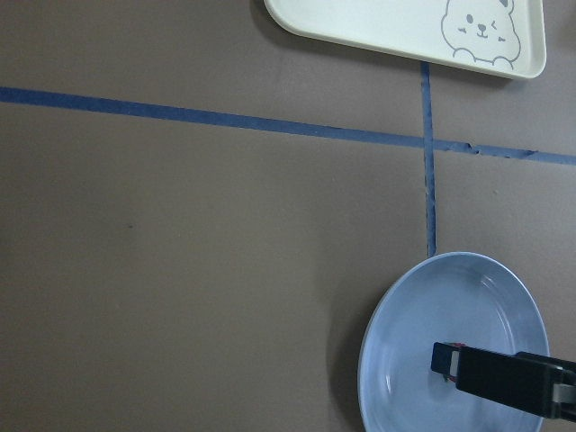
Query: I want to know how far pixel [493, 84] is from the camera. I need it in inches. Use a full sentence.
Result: Pixel [493, 84] lies at roughly 16.5 inches from the camera.
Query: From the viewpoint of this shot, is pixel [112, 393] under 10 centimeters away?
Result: No.
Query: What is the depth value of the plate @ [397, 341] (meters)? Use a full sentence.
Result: The distance from the camera to the plate @ [397, 341] is 0.347 meters.
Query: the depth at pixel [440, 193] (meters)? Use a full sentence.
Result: From where the picture was taken, pixel [440, 193] is about 0.384 meters away.
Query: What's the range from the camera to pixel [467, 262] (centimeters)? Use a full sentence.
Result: The distance between the lens and pixel [467, 262] is 36.3 centimeters.
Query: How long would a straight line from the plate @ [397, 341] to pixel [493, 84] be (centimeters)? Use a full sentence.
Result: The plate @ [397, 341] and pixel [493, 84] sit about 27.3 centimeters from each other.
